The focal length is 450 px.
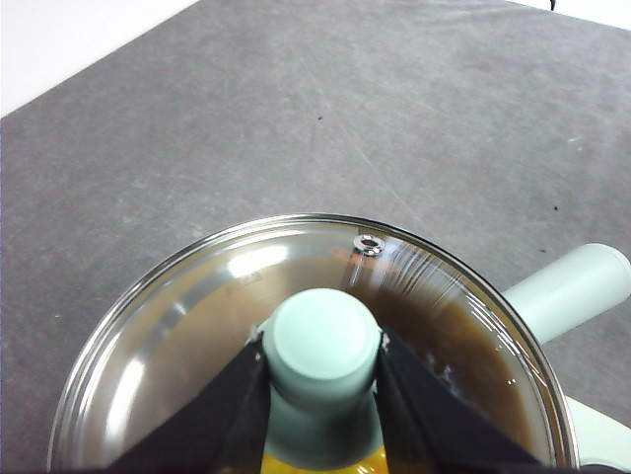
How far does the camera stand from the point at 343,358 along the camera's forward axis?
107 millimetres

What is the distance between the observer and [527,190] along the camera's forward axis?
0.407 metres

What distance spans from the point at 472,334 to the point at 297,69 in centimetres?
44.7

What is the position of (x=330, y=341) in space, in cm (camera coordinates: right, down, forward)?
(0.2, 2.5, 10.9)

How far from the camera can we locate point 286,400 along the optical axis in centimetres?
10.9

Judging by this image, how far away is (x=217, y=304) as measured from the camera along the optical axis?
16.6 centimetres

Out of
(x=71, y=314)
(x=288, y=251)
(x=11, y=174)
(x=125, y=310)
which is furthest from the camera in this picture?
(x=11, y=174)

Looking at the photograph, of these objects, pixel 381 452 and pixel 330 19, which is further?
pixel 330 19

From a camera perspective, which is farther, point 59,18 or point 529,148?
point 59,18

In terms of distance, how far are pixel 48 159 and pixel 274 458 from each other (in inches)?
16.77

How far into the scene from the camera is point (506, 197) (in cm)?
40.2

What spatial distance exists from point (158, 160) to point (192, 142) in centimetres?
3.9

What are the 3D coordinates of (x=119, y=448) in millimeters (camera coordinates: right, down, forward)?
(-63, 66, 140)

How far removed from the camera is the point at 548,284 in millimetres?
206

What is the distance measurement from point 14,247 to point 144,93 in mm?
221

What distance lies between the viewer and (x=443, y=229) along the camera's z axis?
37.9 centimetres

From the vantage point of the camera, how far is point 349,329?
0.367 feet
